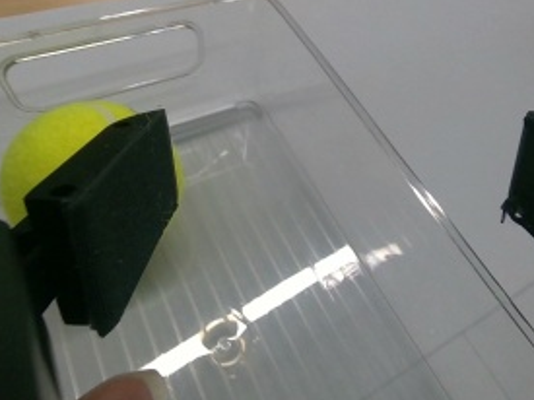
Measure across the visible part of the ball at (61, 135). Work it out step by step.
Physical size: about 5.0 cm
Edges: (0, 194), (98, 101)
Size in the image = sqrt((98 - 0)^2 + (194 - 101)^2) = 135 px
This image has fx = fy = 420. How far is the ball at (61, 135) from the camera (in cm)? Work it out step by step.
Distance from the camera = focal length * physical size / size in the image = 420 * 5.0 / 135 = 15.6 cm
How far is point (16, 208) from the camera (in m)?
0.156
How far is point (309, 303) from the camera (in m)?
0.191
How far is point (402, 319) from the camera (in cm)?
19.5
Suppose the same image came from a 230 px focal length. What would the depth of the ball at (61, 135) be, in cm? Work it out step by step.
Distance from the camera = focal length * physical size / size in the image = 230 * 5.0 / 135 = 8.5 cm
